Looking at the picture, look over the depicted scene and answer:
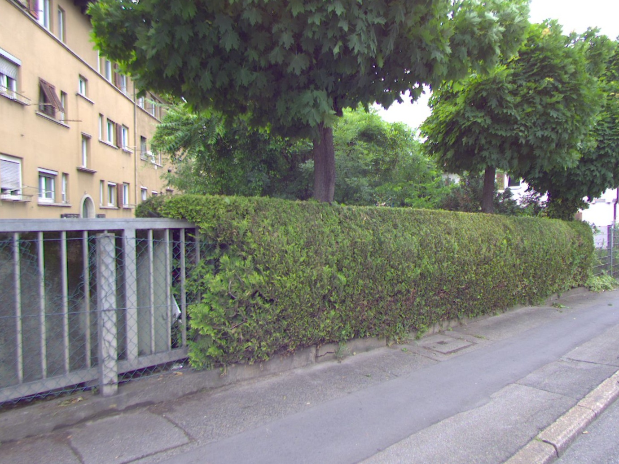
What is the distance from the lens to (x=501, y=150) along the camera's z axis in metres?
7.25

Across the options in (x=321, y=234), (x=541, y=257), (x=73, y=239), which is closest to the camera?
(x=73, y=239)

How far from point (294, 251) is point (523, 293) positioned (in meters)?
5.62

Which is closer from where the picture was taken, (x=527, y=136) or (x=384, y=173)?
(x=527, y=136)

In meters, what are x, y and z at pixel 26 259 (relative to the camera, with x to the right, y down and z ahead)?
(-1.87, 0.17, 2.89)

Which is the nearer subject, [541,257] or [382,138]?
[541,257]

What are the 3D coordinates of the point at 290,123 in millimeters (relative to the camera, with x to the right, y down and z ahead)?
(-190, -1035, 4421)

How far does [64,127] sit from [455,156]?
14.9 metres

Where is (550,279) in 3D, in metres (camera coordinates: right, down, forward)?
(4.72, 0.90, 8.88)

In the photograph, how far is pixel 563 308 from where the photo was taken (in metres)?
8.26

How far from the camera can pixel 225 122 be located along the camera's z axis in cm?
504

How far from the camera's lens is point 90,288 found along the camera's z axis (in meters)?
3.07

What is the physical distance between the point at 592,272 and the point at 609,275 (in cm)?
167

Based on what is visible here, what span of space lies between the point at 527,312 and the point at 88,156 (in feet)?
58.6

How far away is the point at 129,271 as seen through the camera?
3255 mm

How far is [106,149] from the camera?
2086 cm

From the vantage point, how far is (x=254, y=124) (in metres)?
4.99

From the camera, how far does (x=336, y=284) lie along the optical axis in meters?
4.45

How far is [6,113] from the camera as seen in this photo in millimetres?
12928

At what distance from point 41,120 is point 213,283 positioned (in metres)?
14.7

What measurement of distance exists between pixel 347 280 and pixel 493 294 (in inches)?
143

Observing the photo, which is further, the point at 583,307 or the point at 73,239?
the point at 583,307

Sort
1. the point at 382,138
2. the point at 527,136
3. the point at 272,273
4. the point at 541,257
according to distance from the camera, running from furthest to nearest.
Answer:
1. the point at 382,138
2. the point at 541,257
3. the point at 527,136
4. the point at 272,273
